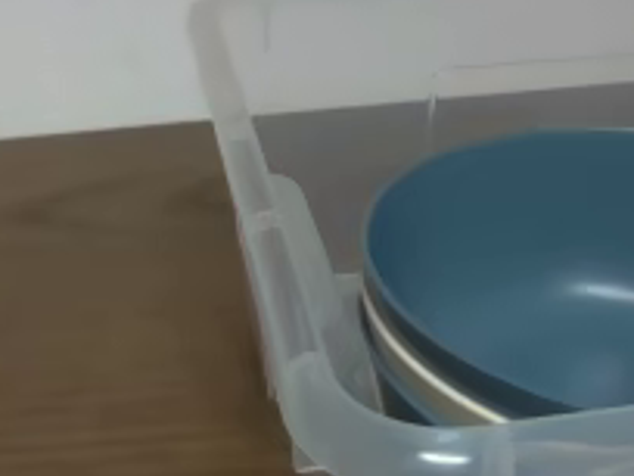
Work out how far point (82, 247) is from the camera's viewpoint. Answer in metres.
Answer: 0.492 metres
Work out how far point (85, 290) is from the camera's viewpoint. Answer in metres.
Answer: 0.458 metres
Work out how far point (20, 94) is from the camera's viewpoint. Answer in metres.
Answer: 0.598 metres
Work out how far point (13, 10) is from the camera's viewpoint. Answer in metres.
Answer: 0.573 metres
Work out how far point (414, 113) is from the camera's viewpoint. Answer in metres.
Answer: 0.422 metres
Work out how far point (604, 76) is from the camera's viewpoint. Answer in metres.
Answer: 0.432 metres
